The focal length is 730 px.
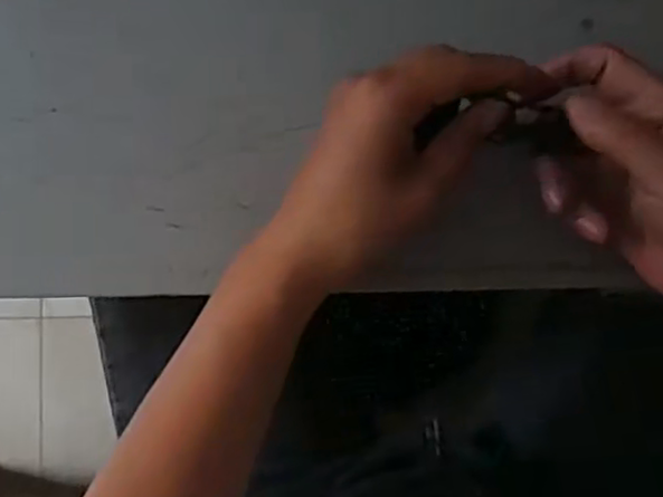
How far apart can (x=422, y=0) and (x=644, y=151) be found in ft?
0.443

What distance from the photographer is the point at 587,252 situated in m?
0.370

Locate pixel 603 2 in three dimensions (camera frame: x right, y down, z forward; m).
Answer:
(0.141, -0.129, 0.382)

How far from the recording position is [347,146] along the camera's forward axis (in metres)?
0.293

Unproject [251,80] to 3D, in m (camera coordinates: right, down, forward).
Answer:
(-0.041, -0.085, 0.361)

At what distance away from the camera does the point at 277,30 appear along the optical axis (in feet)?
1.179

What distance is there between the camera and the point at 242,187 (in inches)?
14.45

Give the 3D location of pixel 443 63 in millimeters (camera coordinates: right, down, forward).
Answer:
(46, -78, 303)

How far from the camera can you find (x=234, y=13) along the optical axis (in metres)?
0.358

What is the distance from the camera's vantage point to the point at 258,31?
1.180 feet

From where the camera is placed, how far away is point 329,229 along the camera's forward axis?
0.970ft

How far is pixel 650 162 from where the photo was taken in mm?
305

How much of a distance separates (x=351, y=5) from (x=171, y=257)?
15.4 cm

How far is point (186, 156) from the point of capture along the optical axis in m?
0.362
